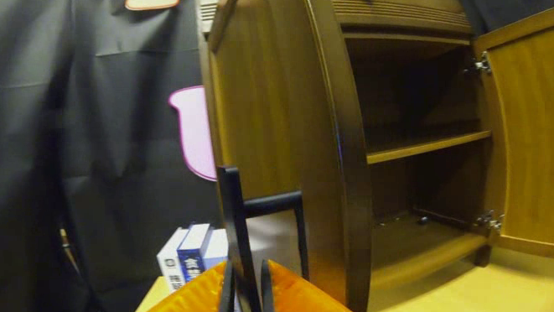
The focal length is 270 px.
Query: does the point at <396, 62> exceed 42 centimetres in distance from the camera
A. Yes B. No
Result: A
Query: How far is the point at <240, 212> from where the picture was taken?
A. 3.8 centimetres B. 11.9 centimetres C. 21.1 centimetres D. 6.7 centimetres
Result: B
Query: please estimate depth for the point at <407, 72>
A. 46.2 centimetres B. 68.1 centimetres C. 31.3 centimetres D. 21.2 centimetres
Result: B
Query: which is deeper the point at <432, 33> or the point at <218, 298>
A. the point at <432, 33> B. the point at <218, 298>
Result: A
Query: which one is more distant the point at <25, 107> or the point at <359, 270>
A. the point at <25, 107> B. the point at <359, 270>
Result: A
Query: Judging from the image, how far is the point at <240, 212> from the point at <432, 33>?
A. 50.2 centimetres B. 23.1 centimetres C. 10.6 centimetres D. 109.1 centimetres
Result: A
